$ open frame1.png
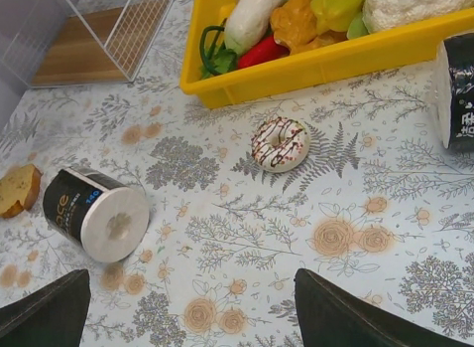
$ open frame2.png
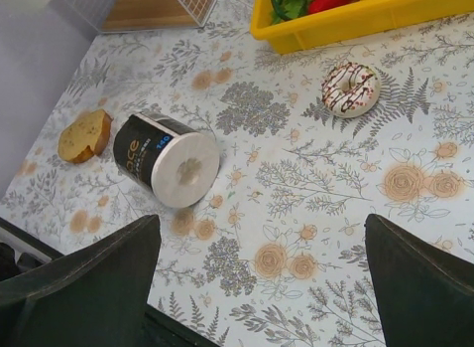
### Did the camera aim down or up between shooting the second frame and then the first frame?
up

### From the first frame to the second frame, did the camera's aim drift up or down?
down

